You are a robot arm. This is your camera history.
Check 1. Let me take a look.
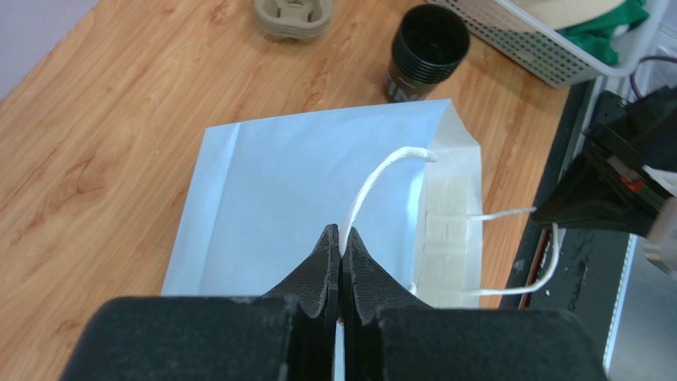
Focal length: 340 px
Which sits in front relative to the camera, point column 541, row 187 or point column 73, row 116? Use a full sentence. Between point column 541, row 187 and point column 73, row 116, the one that comes first in depth is point column 73, row 116.
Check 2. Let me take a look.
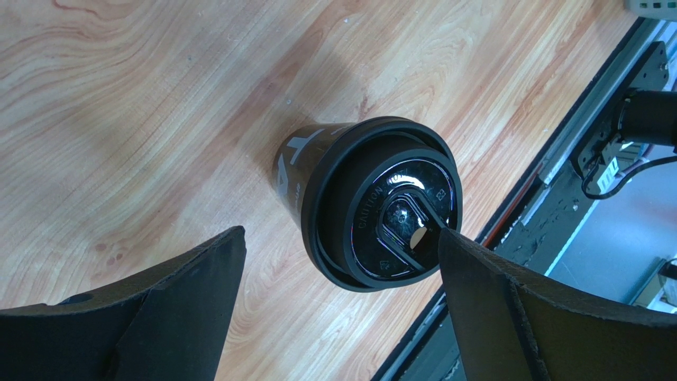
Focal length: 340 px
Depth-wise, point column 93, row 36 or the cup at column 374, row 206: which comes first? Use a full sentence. Comparing point column 93, row 36 and the cup at column 374, row 206, the smaller distance from the camera belongs to the cup at column 374, row 206.
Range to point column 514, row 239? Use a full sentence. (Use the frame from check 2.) The depth of point column 514, row 239 is 0.404 meters.
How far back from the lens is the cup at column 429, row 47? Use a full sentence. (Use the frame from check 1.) From the lens, the cup at column 429, row 47 is about 0.463 meters away.
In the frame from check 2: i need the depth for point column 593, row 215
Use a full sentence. The depth of point column 593, row 215 is 0.482 meters.
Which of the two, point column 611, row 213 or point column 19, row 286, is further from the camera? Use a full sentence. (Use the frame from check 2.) Checking point column 611, row 213 against point column 19, row 286, the farther from the camera turns out to be point column 611, row 213.
